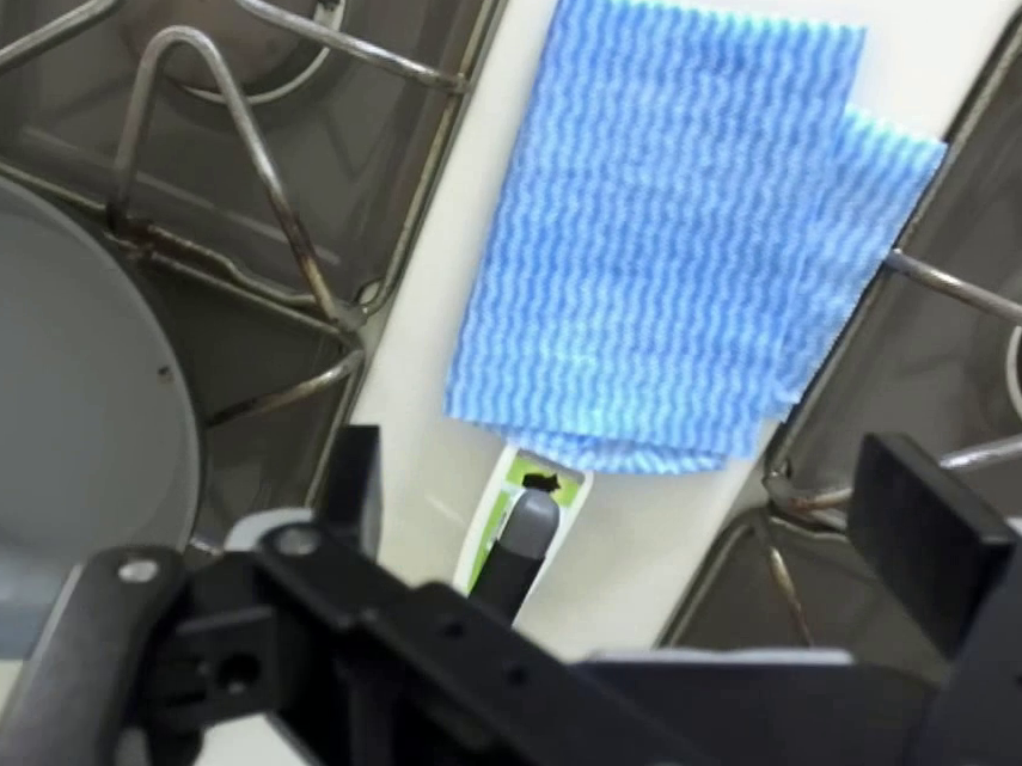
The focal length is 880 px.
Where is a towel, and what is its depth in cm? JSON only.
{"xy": [659, 279], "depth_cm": 34.8}
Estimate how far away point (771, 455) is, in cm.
37.0
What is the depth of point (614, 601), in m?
0.401
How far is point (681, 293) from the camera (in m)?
0.348
